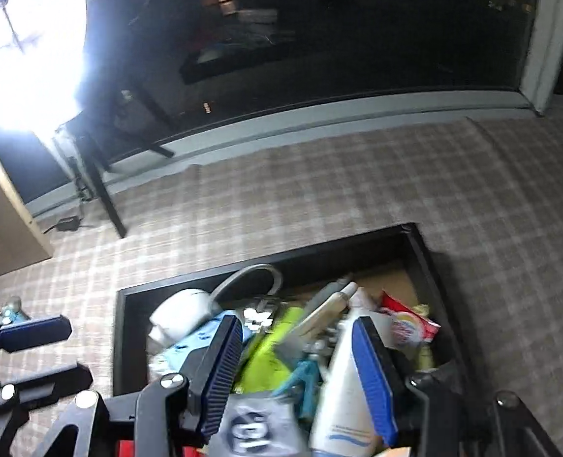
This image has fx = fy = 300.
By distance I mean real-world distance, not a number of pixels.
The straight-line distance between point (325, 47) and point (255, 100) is 14.4 cm.
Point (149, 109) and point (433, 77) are 50.0 cm apart.
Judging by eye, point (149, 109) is 44.2 cm from the camera.
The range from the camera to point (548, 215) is 29.4 cm.
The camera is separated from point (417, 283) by 27.1 cm.
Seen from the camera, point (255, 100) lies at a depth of 46.9 cm.
